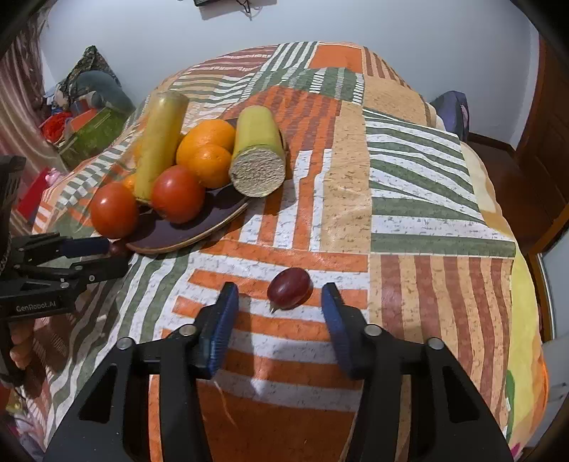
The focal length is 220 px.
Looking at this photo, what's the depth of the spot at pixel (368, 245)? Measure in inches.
It's about 5.4 inches away.
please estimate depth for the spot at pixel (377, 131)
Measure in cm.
Depth: 19.8 centimeters.
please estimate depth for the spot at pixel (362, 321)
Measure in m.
Around 0.082 meters.
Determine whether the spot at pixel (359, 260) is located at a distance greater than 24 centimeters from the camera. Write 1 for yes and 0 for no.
0
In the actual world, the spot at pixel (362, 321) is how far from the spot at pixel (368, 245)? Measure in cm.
~6.6 centimeters
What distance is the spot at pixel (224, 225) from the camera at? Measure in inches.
5.8 inches, roughly.
